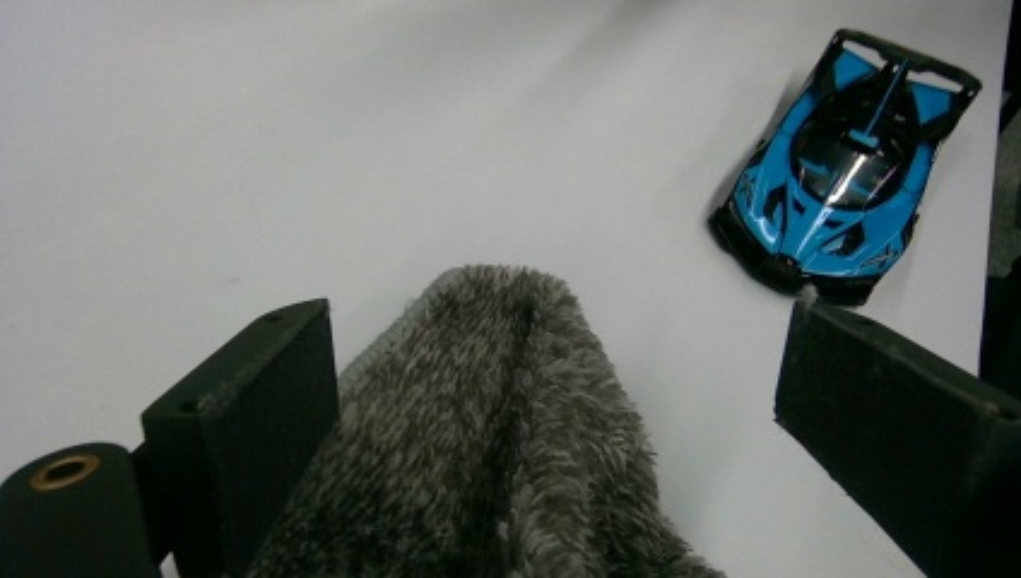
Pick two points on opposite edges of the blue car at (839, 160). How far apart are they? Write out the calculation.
Real size: about 6.5 cm
Endpoints: (780, 121), (917, 212)
Size in the image = sqrt((917 - 780)^2 + (212 - 121)^2) = 164 px
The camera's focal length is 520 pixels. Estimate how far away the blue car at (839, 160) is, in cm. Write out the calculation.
Depth = focal length * real size / size in the image = 520 * 6.5 / 164 = 20.6 cm
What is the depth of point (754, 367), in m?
0.187
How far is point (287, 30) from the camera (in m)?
0.285
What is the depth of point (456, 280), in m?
0.170
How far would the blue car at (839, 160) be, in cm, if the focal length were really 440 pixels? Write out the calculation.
Depth = focal length * real size / size in the image = 440 * 6.5 / 164 = 17.4 cm
